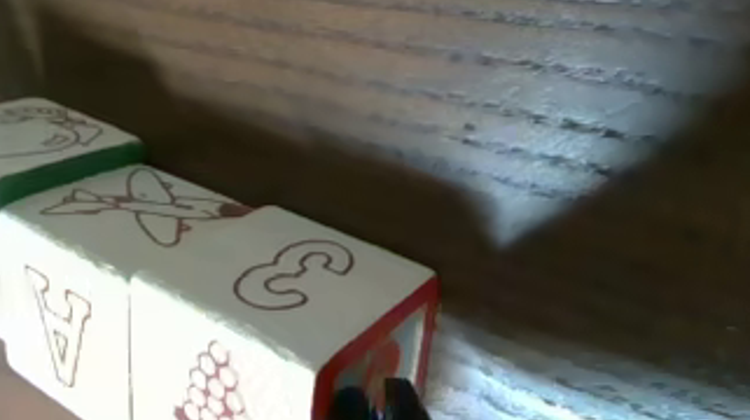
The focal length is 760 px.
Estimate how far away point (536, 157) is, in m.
0.09
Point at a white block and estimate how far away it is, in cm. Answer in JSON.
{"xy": [115, 222], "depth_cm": 11.1}
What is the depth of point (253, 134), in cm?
11.9
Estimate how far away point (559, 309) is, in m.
0.10
